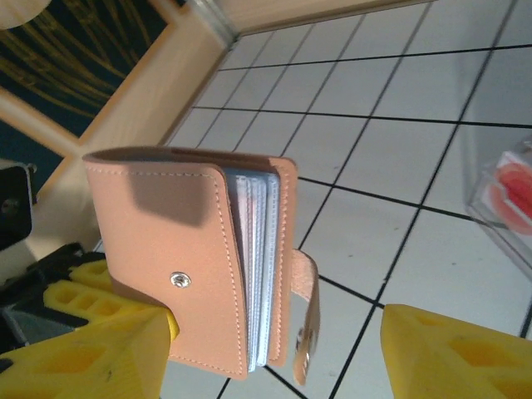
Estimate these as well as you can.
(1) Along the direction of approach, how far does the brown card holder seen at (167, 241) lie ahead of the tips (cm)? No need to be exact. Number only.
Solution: 4
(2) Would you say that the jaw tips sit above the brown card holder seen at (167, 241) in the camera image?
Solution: no
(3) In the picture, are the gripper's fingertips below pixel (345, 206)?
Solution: yes
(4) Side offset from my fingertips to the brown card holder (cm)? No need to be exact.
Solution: 4 to the left
